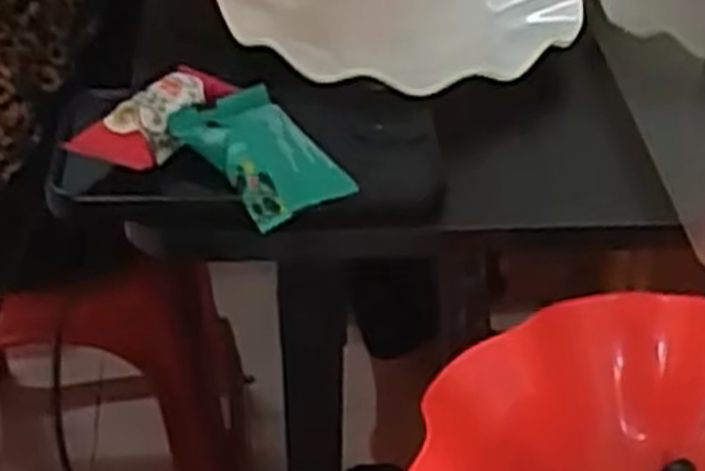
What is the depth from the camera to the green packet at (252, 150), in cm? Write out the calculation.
Edges: (169, 120), (358, 190)
Actual size across the line of sight ~ 8.4 cm
Apparent size = sqrt((358 - 169)**2 + (190 - 120)**2) = 202 px
Focal length ~ 1050 px
Depth = focal length * actual size / apparent size = 1050 * 8.4 / 202 = 43.7 cm
